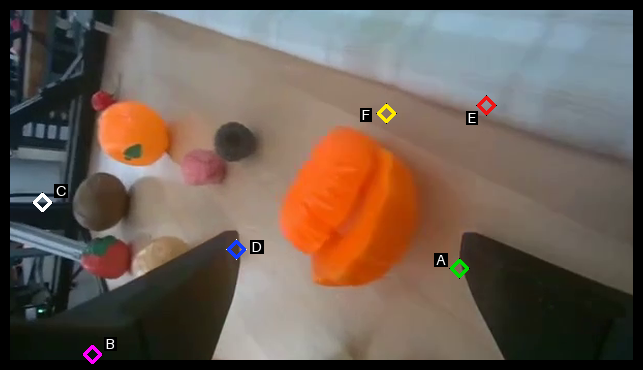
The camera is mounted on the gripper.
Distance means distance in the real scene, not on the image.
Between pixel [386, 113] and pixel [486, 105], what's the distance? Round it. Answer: Pixel [386, 113] and pixel [486, 105] sit about 0.05 meters from each other.
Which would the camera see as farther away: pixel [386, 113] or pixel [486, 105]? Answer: Of pixel [386, 113] and pixel [486, 105], the more distant from the viewpoint is pixel [386, 113].
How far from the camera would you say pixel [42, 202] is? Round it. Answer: In this image, the depth of pixel [42, 202] is roughly 0.53 meters.
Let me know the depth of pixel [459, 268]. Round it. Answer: The camera depth at pixel [459, 268] is 0.11 meters.
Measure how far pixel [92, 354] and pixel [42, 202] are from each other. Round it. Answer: A straight line from pixel [92, 354] to pixel [42, 202] would be 0.64 meters long.
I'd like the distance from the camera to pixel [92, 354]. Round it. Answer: The camera sees pixel [92, 354] at a depth of 0.04 meters.
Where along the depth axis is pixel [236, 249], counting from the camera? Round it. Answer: Pixel [236, 249] has a depth from the camera of 0.10 meters.
